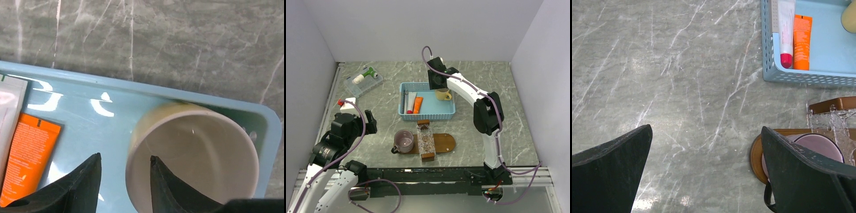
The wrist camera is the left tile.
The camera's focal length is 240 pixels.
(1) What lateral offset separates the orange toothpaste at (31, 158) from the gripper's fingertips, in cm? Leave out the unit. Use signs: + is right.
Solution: -9.4
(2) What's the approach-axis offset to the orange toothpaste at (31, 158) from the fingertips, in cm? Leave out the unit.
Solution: 4.5
